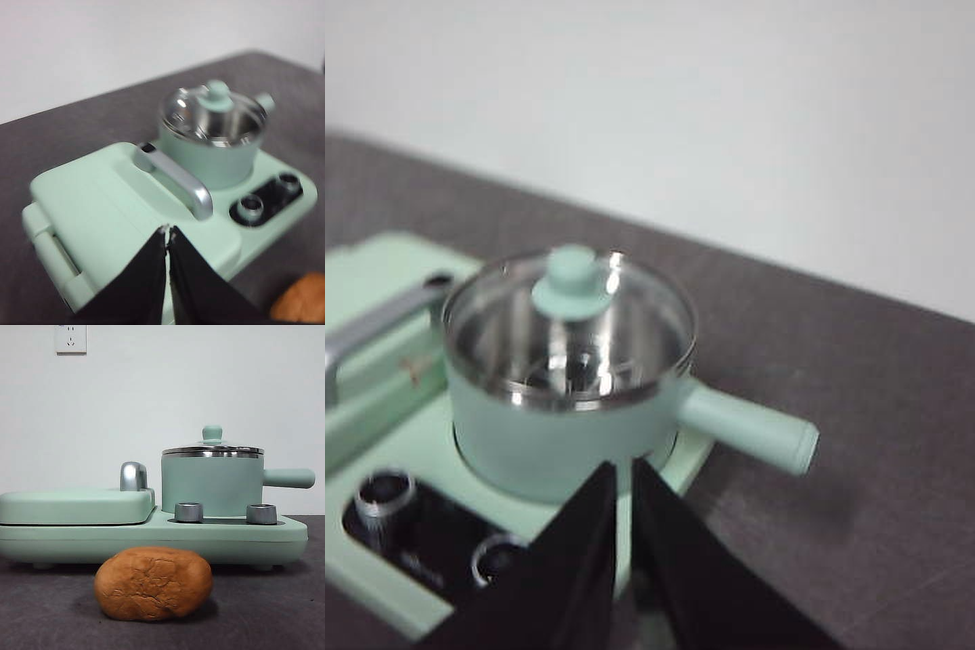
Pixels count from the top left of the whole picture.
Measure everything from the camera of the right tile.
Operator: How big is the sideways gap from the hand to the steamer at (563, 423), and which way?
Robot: Left 1.2 inches
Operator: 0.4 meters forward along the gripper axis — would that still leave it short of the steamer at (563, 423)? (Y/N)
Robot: N
